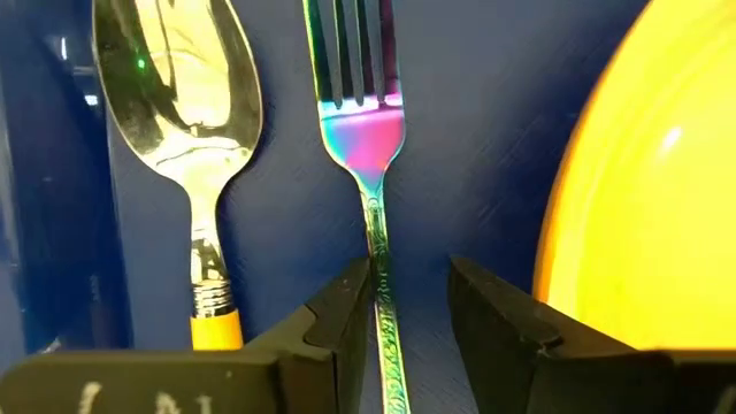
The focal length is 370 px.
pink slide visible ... no
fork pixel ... (366, 138)
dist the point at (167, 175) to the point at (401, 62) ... 8.0 cm
